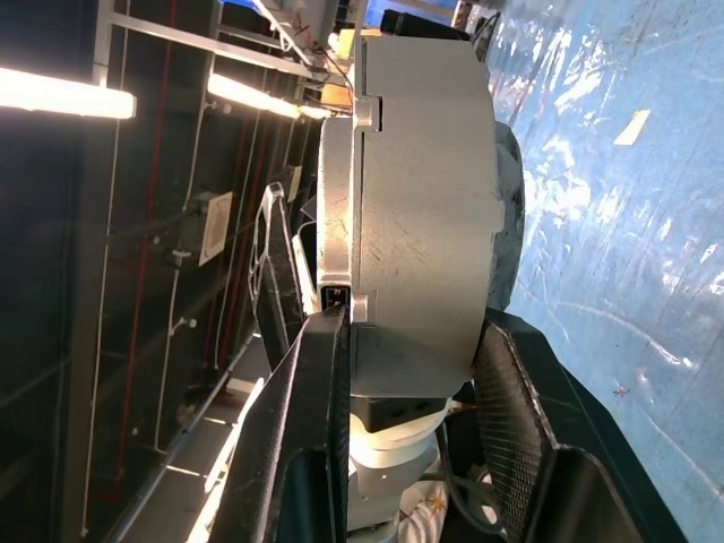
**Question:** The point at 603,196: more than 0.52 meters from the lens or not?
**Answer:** No.

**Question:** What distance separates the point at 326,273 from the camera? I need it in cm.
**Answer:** About 9.5 centimeters from the camera.

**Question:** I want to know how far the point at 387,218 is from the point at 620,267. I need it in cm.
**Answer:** Roughly 25.1 centimeters in a straight line.

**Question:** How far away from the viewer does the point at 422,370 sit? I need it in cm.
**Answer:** Looks like 9.3 centimeters.

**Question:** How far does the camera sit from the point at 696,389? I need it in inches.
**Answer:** 7.9 inches from the camera.

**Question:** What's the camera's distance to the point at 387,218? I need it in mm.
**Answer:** The camera is 84 millimeters from the point at 387,218.

